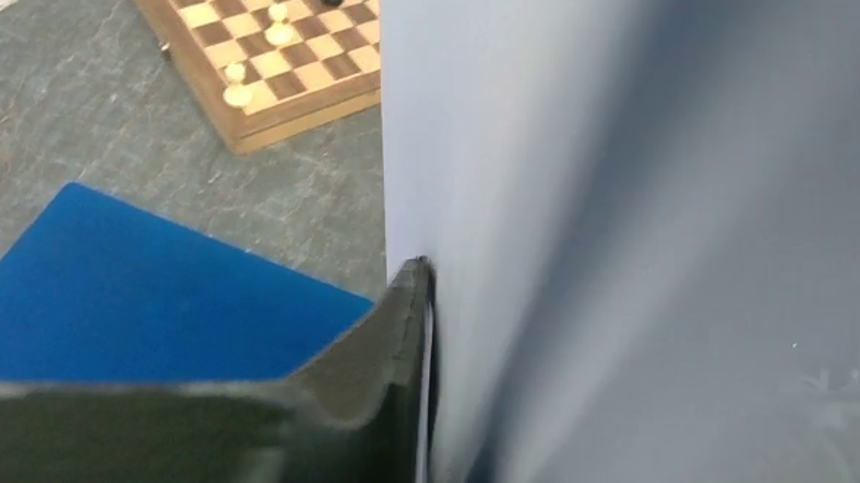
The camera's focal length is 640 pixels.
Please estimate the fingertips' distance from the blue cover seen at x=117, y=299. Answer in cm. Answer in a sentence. The distance from the fingertips to the blue cover is 40.6 cm.
